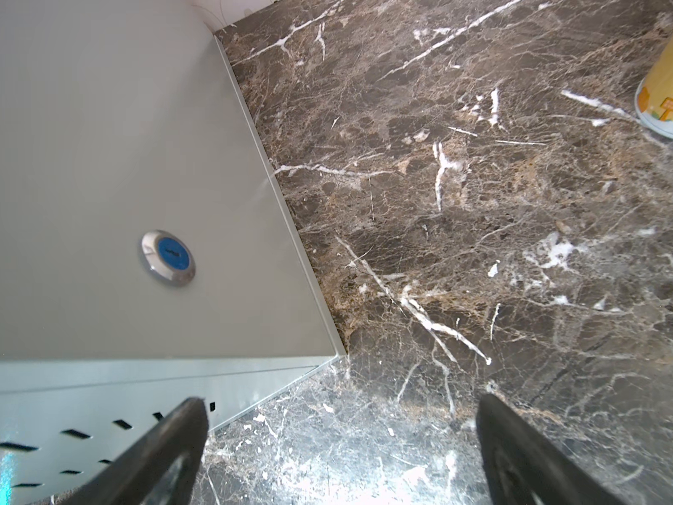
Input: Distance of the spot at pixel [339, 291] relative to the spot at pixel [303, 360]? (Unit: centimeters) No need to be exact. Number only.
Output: 9
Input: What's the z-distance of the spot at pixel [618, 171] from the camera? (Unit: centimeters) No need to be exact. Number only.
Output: 22
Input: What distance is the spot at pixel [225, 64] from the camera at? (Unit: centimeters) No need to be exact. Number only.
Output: 44
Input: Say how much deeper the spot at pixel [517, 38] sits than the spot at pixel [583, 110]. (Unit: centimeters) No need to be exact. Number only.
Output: 4
